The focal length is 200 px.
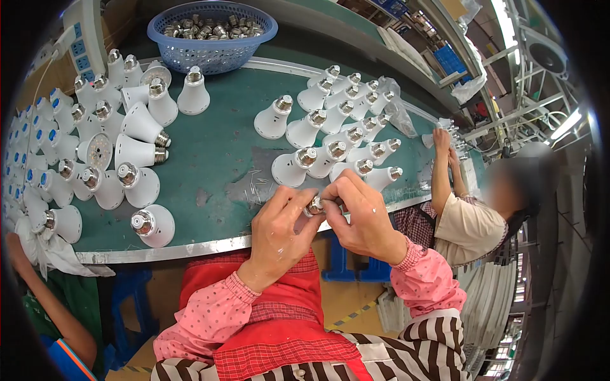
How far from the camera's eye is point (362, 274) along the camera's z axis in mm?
942

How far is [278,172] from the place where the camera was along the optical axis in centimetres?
34.4

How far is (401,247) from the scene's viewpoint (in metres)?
0.239

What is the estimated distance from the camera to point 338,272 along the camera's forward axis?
42.70 inches

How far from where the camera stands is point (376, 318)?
4.367ft

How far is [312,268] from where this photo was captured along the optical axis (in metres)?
0.508

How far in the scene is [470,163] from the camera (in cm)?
97.5

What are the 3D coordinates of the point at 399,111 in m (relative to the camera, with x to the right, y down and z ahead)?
(0.331, -0.277, 0.551)

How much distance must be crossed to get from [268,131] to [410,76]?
3.022 ft

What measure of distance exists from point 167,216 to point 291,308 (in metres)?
0.300

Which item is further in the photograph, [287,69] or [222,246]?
[287,69]

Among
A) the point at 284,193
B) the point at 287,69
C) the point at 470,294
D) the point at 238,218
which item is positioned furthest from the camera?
the point at 470,294

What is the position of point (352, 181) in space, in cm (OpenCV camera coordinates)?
(6.4, -1.5, 23.5)

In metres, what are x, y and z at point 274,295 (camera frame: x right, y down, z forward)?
(-0.059, 0.225, 0.387)

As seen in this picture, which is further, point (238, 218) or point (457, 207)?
point (457, 207)

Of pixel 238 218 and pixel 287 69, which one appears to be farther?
pixel 287 69

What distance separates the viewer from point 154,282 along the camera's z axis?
74.3 cm

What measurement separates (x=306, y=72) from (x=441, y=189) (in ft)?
1.747

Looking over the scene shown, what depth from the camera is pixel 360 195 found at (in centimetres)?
22.3

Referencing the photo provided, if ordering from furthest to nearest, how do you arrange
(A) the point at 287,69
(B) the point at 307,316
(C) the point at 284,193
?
(A) the point at 287,69
(B) the point at 307,316
(C) the point at 284,193

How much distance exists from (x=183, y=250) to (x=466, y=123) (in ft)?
9.916

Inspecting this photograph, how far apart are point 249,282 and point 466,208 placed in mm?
619

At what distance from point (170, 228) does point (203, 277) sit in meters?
0.179
